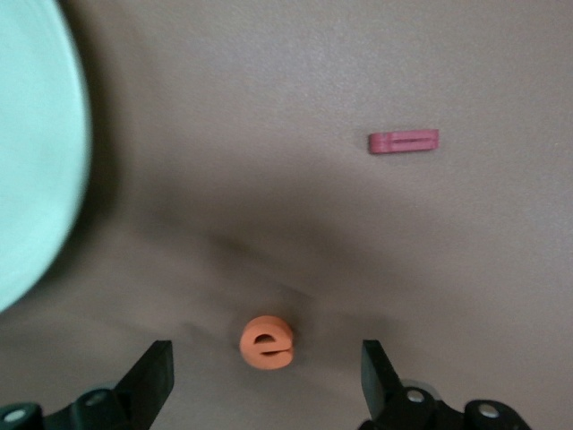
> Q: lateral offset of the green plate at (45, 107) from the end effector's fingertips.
The lateral offset of the green plate at (45, 107) from the gripper fingertips is 9.3 cm left.
